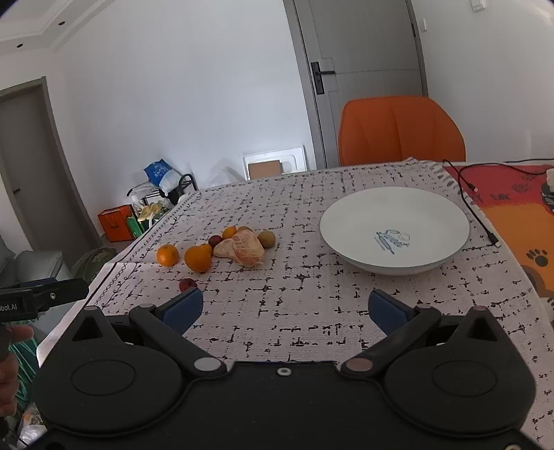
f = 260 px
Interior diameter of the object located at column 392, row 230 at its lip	19.5 cm
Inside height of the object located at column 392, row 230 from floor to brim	3.4 cm
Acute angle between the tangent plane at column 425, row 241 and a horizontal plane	5°
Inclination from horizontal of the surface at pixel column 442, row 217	40°
